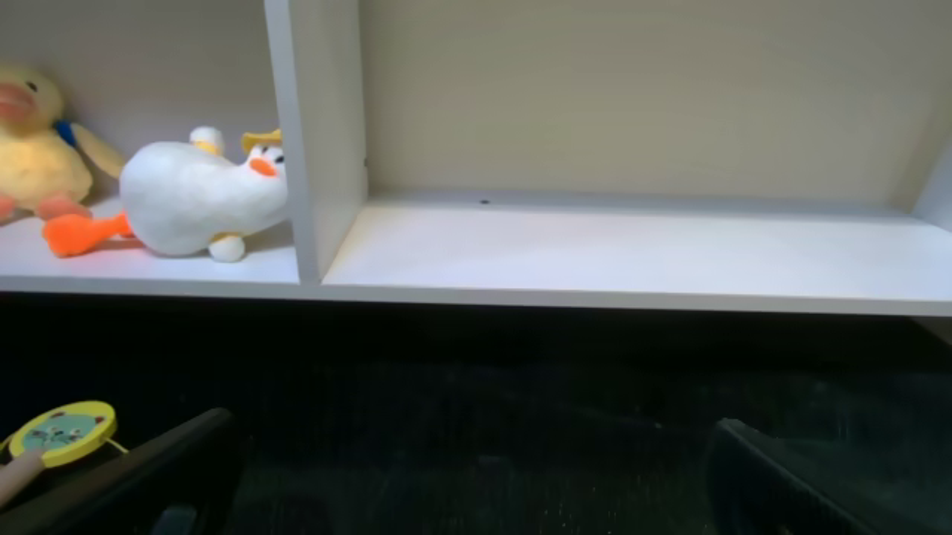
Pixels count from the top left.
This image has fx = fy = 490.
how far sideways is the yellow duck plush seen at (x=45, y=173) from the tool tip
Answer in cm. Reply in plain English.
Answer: Measured left/right from the fingertips, the yellow duck plush seen at (x=45, y=173) sits 34.1 cm to the left.
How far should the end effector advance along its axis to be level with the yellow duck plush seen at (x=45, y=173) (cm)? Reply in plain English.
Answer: In the gripper's forward direction, the gap from the tips to the yellow duck plush seen at (x=45, y=173) measures 29.0 cm.
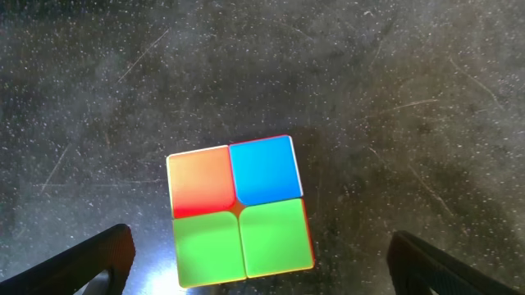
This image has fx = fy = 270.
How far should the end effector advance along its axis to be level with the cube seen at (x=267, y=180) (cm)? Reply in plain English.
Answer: In the gripper's forward direction, the gap from the tips to the cube seen at (x=267, y=180) measures 1.1 cm.
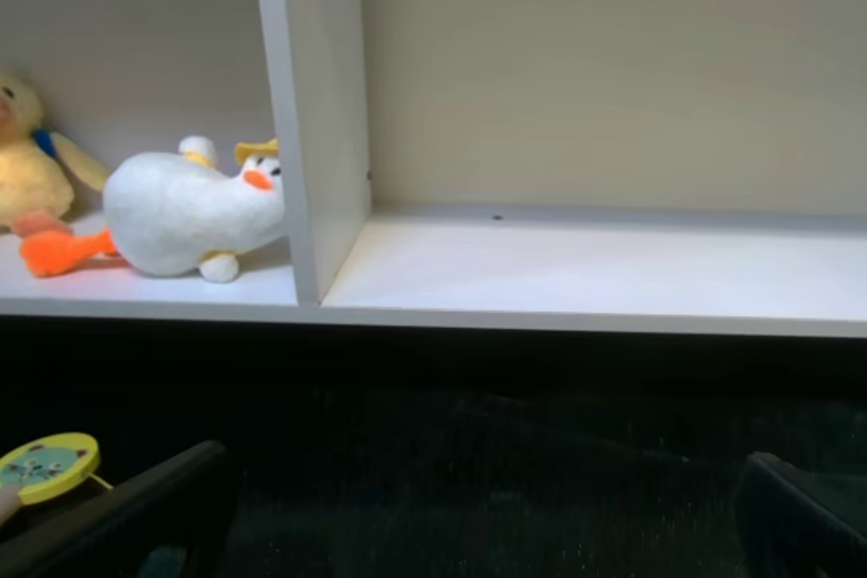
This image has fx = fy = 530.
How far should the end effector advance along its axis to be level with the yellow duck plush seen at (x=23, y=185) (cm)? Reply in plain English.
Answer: In the gripper's forward direction, the gap from the tips to the yellow duck plush seen at (x=23, y=185) measures 29.1 cm.
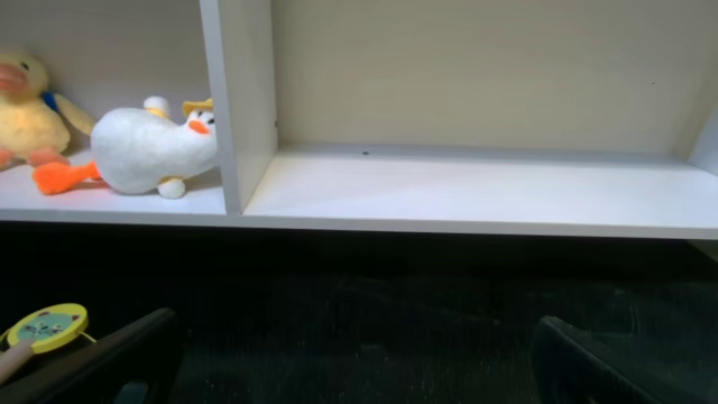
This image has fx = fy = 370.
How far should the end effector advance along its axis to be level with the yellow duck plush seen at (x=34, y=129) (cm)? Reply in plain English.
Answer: In the gripper's forward direction, the gap from the tips to the yellow duck plush seen at (x=34, y=129) measures 29.1 cm.
